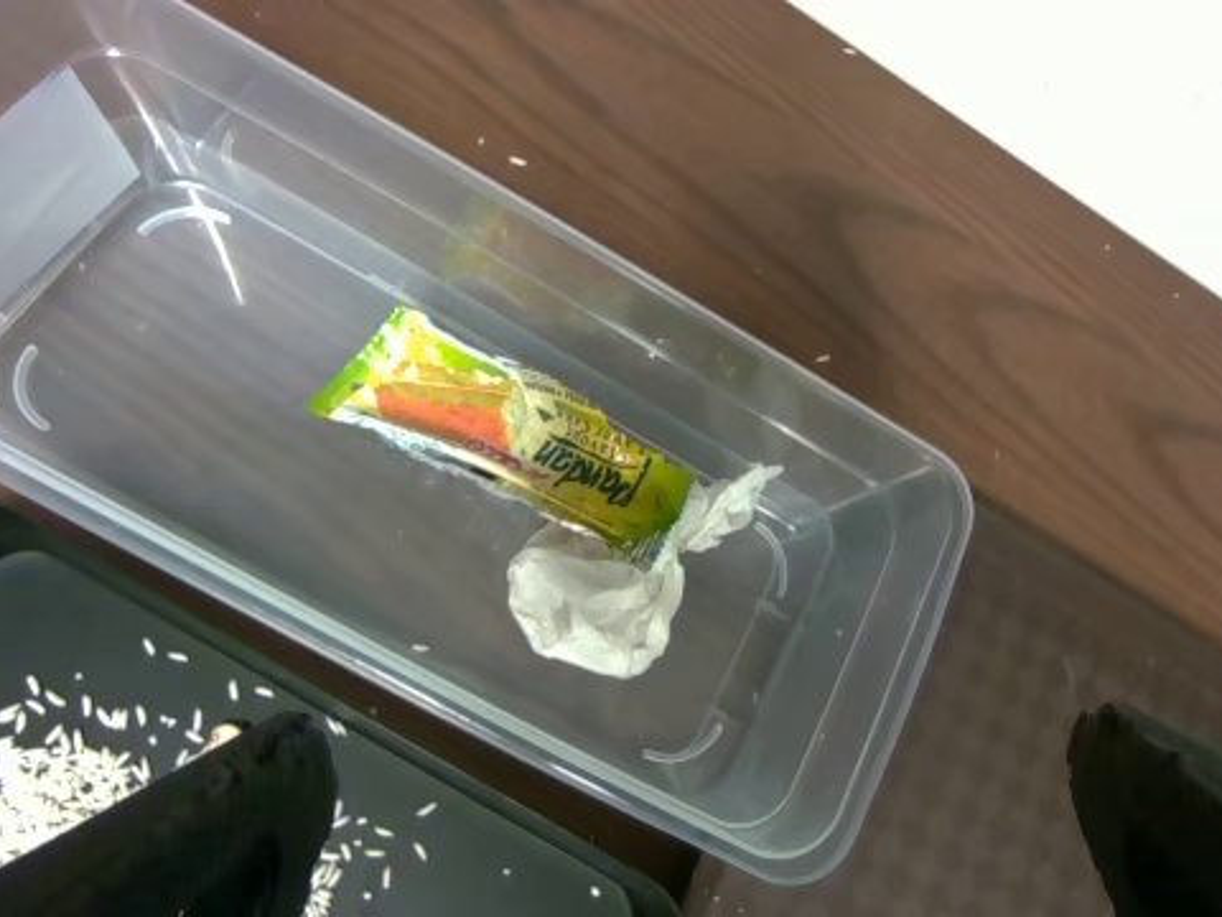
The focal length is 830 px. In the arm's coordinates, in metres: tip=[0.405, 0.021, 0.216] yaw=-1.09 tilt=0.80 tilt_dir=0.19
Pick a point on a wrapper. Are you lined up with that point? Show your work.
Wrapper: at (512, 439)
Going straight down, the gripper lands at: (520, 729)
Error right in the picture: about -0.011 m
Error up in the picture: about 0.099 m
Picture right, in the arm's axes = (cos(yaw), sin(yaw)) = (cos(-1.09), sin(-1.09)) = (0.462, -0.887)
Picture up, in the arm's axes = (-sin(yaw), cos(yaw)) = (0.887, 0.462)
Move = error right * picture right + error up * picture up = -0.011 * (0.462, -0.887) + 0.099 * (0.887, 0.462) = (0.083, 0.055) m
Target = tip + move = (0.405, 0.021) + (0.083, 0.055) = (0.488, 0.076) m
Distance to move = sqrt(0.083^2 + 0.055^2) = 0.100 m
Lined up (within 0.02 m)? 0.100 >= 0.02, so no
